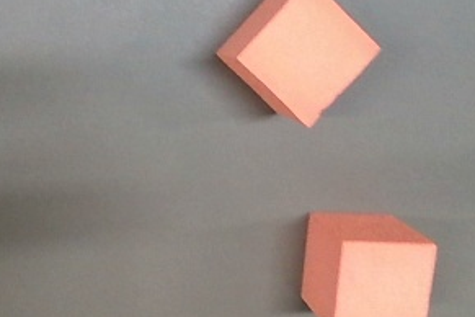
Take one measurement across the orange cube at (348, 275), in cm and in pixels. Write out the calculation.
True size: about 8.0 cm
Edges: (303, 272), (432, 283)
Apparent size = sqrt((432 - 303)^2 + (283 - 272)^2) = 129 px
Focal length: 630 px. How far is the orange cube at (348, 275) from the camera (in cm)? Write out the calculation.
Depth = focal length * true size / apparent size = 630 * 8.0 / 129 = 39.1 cm
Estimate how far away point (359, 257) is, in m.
0.376
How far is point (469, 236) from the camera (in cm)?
44.5
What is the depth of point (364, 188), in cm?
43.2
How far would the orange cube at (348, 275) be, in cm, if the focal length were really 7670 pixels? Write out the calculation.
Depth = focal length * true size / apparent size = 7670 * 8.0 / 129 = 475.7 cm
